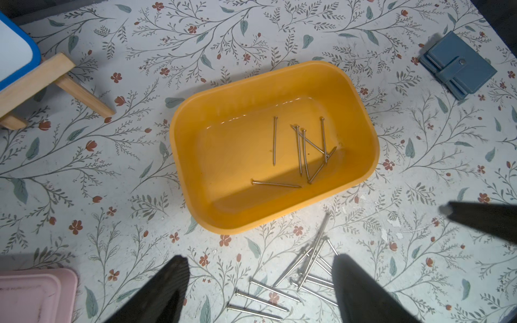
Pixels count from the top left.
how wide would u say the shallow mustard-yellow plastic storage box located at x=221, y=125 is
Answer in centimetres. Reply in plain English.
=> The shallow mustard-yellow plastic storage box located at x=221, y=125: about 16.2 cm.
how long the shallow mustard-yellow plastic storage box located at x=221, y=125 is in centimetres? Tell me briefly.
=> 24.1 cm, roughly.
Tell me the distance between the shallow mustard-yellow plastic storage box located at x=221, y=125 and the blue wallet located at x=460, y=69. Answer in centimetres. Tell me briefly.
=> Straight line: 42.7 cm.
Distance of the blue wallet located at x=460, y=69 from the lens in centimetres? Answer in a sentence.
=> The blue wallet located at x=460, y=69 sits about 31.8 cm away.
